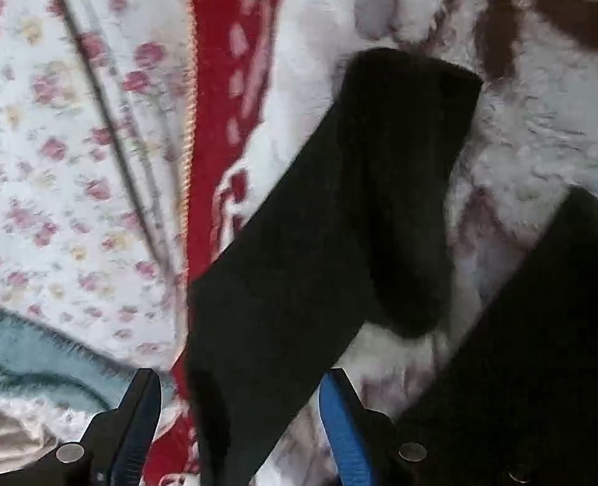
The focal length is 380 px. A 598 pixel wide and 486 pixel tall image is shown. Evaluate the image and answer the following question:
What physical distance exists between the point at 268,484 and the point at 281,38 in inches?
13.58

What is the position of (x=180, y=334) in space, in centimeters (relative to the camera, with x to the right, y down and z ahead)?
(-17.1, 13.3, 52.6)

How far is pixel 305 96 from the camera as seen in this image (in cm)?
16.1

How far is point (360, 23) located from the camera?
12.6 cm

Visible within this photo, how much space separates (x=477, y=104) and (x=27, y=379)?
0.756 m

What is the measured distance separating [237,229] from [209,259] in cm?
8.6

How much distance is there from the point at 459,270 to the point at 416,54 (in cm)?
6.9

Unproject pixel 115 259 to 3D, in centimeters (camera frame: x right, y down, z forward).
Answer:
(-20.9, 1.6, 40.1)

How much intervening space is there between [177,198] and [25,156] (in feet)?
0.553

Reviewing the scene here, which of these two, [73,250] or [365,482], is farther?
[73,250]

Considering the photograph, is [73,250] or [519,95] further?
[73,250]

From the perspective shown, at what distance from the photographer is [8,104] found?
10.54 inches

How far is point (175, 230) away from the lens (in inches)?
15.53

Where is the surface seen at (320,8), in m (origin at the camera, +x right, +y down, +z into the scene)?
(0.013, -0.101, 0.142)

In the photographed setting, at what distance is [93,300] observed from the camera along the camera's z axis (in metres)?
0.448

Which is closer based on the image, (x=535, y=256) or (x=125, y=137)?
(x=535, y=256)

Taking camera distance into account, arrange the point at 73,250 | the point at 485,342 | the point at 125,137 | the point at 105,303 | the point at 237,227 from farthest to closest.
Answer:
1. the point at 105,303
2. the point at 73,250
3. the point at 125,137
4. the point at 237,227
5. the point at 485,342

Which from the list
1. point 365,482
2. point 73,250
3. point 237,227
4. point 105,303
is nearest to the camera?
point 365,482

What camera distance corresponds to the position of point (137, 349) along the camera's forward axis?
531 mm

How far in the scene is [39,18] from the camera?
214 mm

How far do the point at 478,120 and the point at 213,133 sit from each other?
0.211 m

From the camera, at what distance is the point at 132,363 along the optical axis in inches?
21.87

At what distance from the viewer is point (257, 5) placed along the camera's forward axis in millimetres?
183
